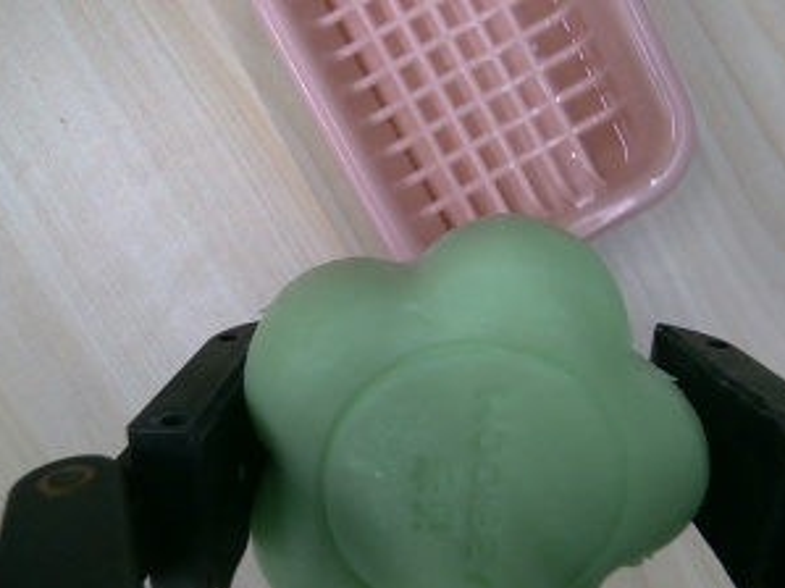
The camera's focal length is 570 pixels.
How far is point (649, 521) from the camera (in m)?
0.071
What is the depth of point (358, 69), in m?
0.151
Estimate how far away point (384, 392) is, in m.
0.066
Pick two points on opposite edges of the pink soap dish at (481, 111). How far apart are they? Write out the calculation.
Physical span ≈ 9.0 cm
Edge pixels: (324, 128), (691, 128)
Span in the image = 691 − 324 = 367 px
